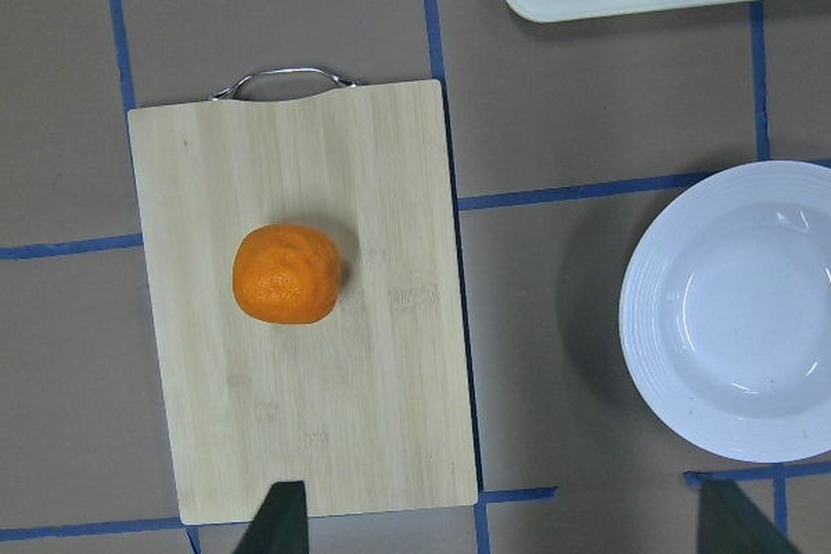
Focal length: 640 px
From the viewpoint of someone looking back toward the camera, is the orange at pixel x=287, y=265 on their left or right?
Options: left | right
right
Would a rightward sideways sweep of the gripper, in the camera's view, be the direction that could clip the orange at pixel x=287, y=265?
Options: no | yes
no
